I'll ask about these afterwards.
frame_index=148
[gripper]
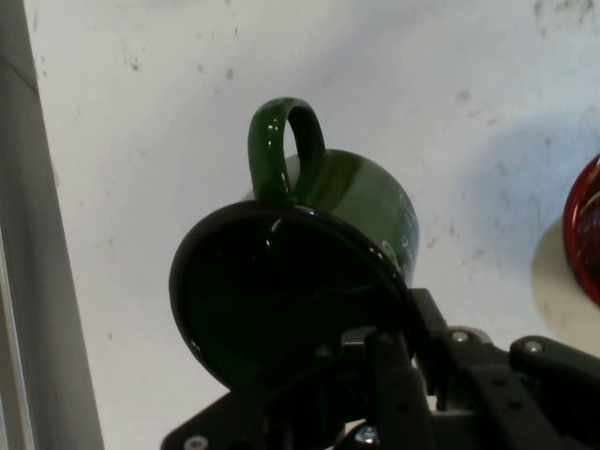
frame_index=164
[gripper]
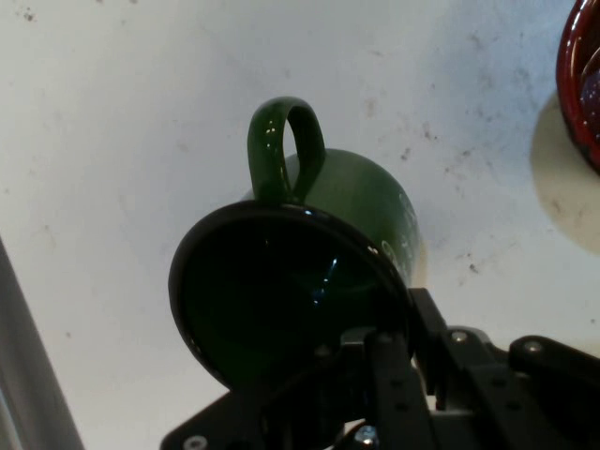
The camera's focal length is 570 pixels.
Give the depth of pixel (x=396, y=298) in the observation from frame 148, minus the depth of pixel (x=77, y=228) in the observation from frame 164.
-227 mm
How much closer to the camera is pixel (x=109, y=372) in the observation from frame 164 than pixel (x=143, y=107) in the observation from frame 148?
78 mm
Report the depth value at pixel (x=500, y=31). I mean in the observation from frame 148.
approx. 372 mm
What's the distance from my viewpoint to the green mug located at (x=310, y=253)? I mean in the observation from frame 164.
approx. 230 mm
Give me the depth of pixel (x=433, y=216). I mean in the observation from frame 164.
approx. 298 mm
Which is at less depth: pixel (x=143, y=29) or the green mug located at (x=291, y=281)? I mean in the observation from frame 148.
the green mug located at (x=291, y=281)
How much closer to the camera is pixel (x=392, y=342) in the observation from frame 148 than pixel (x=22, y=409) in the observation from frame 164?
289 mm
